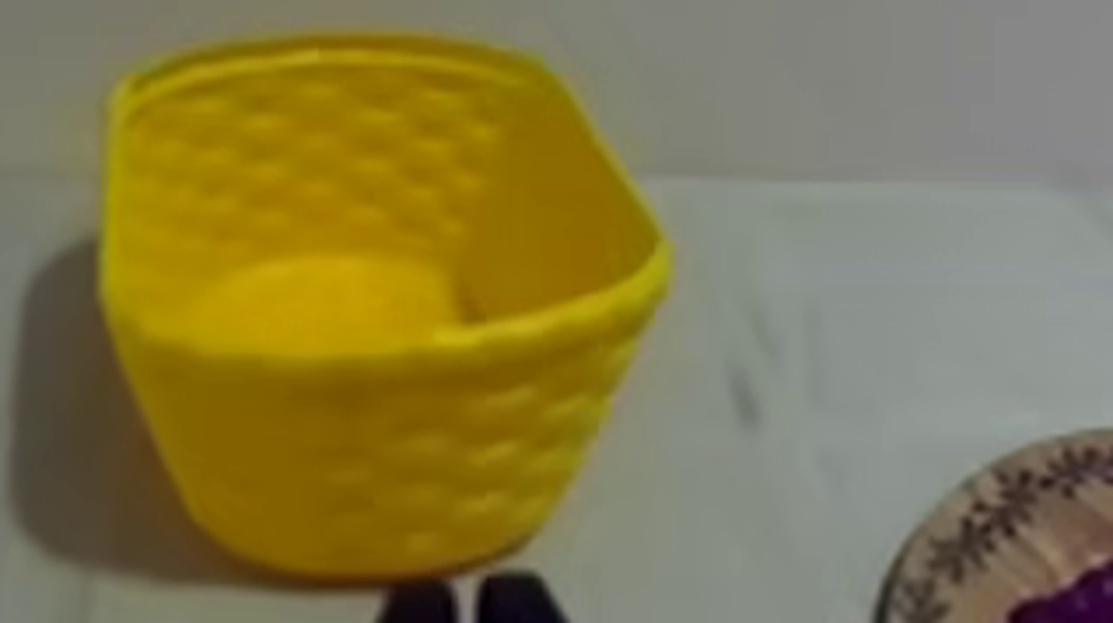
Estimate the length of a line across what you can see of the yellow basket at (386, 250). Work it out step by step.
Physical span ~ 17.4 cm
Edge pixels: (106, 309), (652, 309)
Span in pixels = 652 - 106 = 546 px
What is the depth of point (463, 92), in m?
0.600
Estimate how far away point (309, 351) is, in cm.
40.1
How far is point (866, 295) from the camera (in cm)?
64.8
